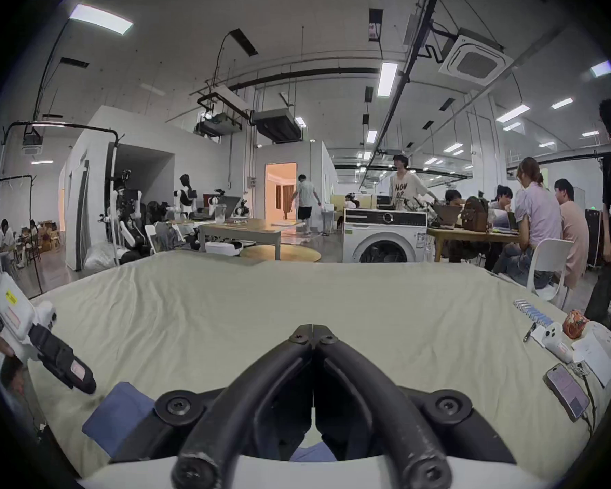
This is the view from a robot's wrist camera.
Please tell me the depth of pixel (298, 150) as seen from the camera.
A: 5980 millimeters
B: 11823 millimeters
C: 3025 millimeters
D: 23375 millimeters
A: 5980 millimeters

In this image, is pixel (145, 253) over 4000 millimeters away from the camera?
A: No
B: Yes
A: No

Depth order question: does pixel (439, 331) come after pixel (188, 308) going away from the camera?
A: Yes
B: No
B: No

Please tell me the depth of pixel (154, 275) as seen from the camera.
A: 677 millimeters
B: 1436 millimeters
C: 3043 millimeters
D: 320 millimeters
A: 677 millimeters

